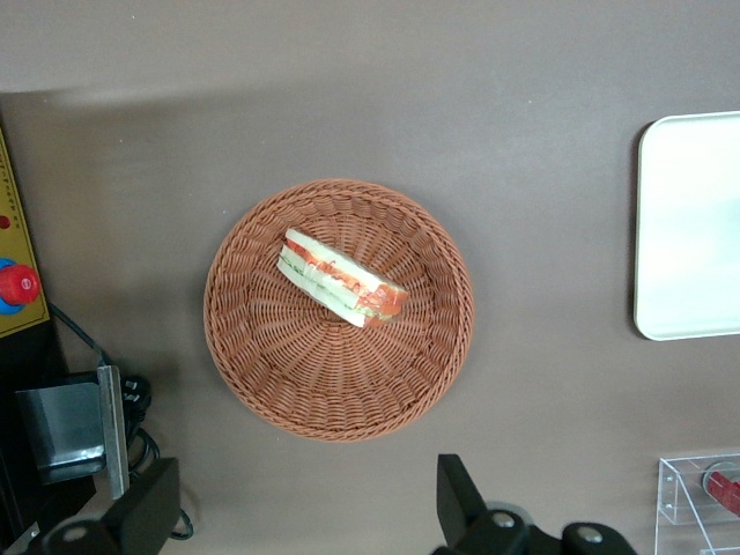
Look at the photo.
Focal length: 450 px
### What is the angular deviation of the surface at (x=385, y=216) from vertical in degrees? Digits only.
30

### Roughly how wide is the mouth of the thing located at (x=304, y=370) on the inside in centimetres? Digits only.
27.4

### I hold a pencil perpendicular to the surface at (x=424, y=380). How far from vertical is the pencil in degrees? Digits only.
61

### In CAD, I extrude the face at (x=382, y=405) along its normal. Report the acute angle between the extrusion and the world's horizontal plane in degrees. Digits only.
33

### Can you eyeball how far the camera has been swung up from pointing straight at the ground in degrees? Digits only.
10

